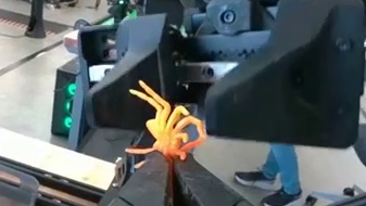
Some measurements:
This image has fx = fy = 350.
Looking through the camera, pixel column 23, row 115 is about 243.6 cm away.
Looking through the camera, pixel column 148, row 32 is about 16.6 cm away.
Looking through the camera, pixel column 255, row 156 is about 272.5 cm away.
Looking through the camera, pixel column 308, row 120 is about 14.4 cm away.
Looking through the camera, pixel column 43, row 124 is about 239.4 cm away.
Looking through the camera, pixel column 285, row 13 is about 14.4 cm away.
